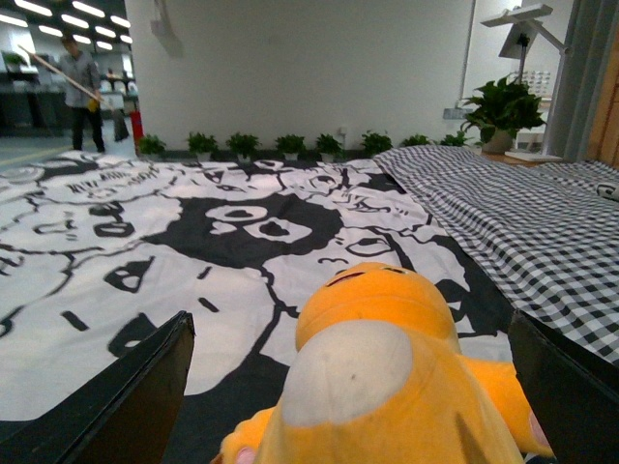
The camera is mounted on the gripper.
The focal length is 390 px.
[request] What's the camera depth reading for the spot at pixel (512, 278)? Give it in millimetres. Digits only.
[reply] 497
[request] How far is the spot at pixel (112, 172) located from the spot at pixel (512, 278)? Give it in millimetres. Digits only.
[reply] 1062
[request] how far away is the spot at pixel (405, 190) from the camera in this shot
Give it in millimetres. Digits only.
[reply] 965
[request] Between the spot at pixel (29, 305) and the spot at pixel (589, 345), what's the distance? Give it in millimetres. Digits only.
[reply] 595
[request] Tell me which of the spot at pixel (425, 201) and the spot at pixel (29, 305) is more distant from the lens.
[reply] spot at pixel (425, 201)
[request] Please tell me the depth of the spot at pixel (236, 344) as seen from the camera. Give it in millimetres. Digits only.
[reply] 380
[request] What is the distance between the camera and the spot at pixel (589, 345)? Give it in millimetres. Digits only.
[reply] 363
